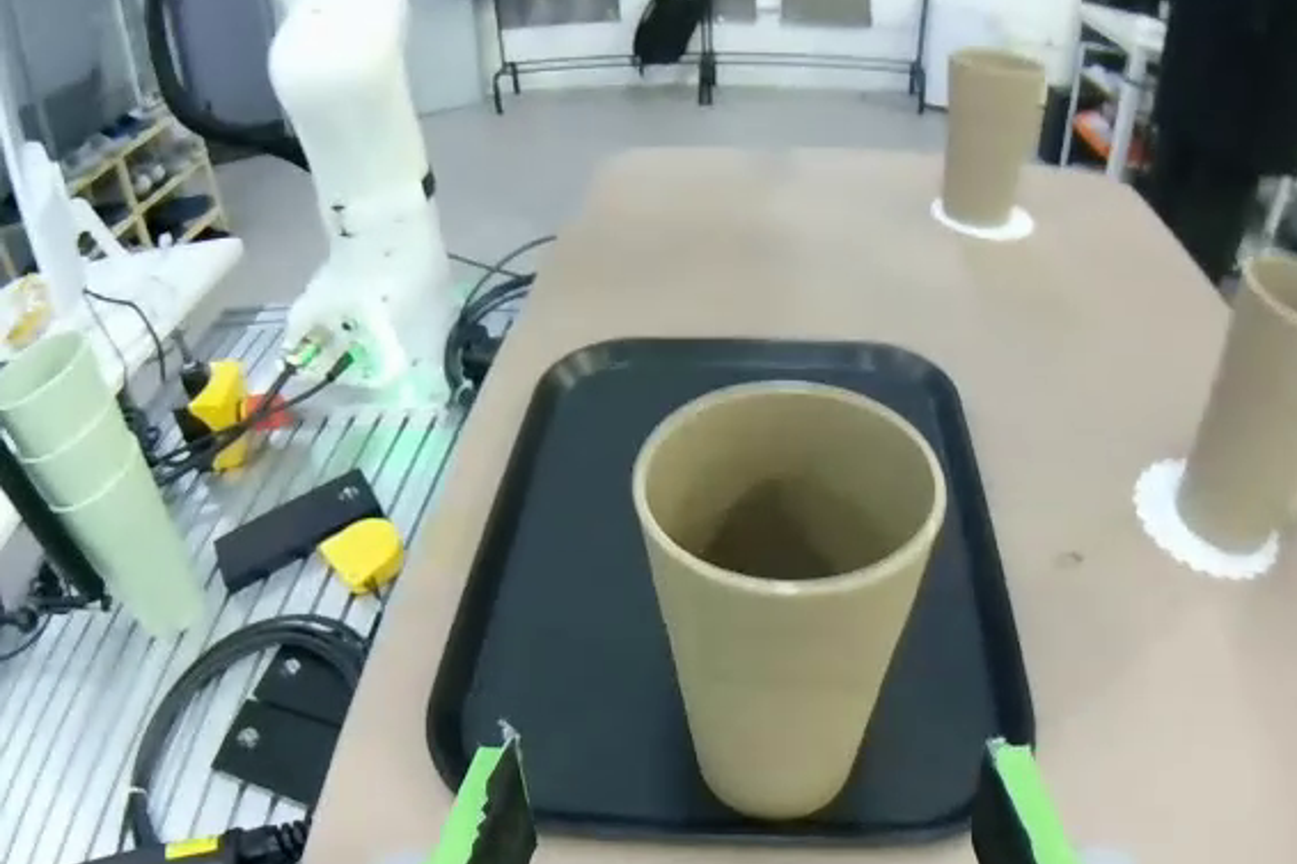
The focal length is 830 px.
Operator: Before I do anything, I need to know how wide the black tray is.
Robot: 26.1cm
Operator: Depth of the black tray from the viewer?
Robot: 38.4cm
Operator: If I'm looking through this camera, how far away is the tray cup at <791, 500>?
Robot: 28.4cm
